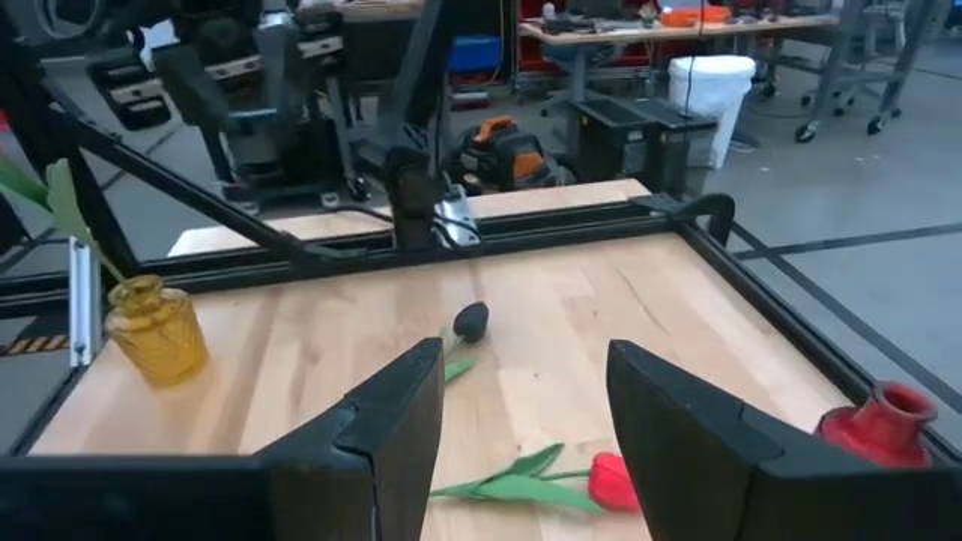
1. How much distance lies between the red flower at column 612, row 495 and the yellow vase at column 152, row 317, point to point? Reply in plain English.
From the red flower at column 612, row 495 to the yellow vase at column 152, row 317 it is 43.5 centimetres.
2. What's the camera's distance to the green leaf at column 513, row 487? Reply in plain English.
The range from the camera to the green leaf at column 513, row 487 is 36.1 centimetres.
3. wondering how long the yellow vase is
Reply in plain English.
In the real world, the longest dimension of the yellow vase is about 10.9 centimetres.
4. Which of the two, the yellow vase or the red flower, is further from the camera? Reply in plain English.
In terms of distance to the camera, between the yellow vase and the red flower the larger belongs to the yellow vase.
